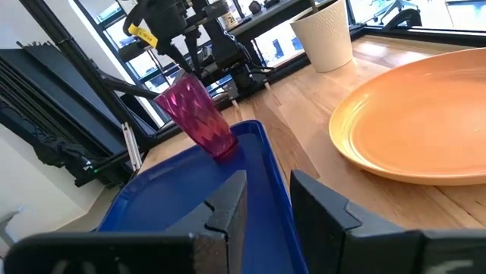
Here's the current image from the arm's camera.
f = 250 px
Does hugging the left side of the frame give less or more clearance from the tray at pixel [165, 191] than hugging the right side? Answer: less
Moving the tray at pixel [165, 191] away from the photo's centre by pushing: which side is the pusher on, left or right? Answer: right
